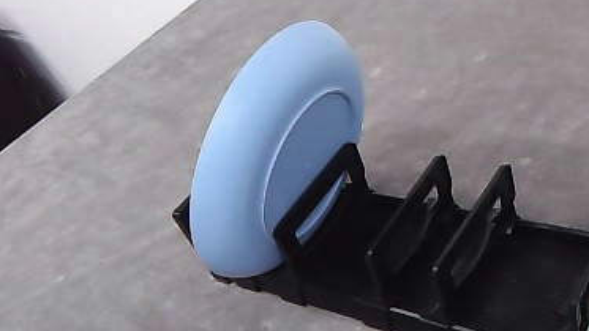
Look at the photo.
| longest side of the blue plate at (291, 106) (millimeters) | 183 |
